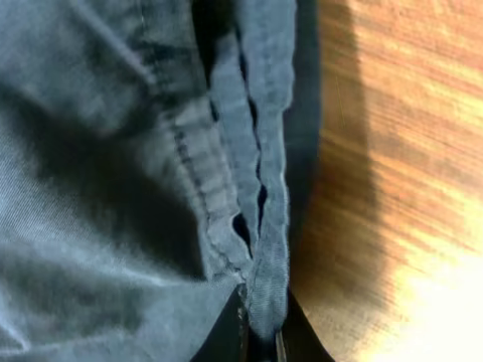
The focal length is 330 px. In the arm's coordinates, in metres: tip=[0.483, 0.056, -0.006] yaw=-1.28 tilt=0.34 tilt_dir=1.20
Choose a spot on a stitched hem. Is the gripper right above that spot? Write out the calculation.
Stitched hem: at (269, 231)
Spot straight below the gripper: (270, 292)
Error right in the picture: about 0.001 m
Error up in the picture: about 0.021 m
Picture right, in the arm's axes = (cos(yaw), sin(yaw)) = (cos(-1.28), sin(-1.28)) = (0.287, -0.958)
Picture up, in the arm's axes = (-sin(yaw), cos(yaw)) = (0.958, 0.287)
Move = error right * picture right + error up * picture up = 0.001 * (0.287, -0.958) + 0.021 * (0.958, 0.287) = (0.020, 0.005) m
Target = tip + move = (0.483, 0.056) + (0.020, 0.005) = (0.503, 0.061) m
Length of the move = sqrt(0.020^2 + 0.005^2) = 0.021 m
Lined up (within 0.02 m)? 0.021 >= 0.02, so no
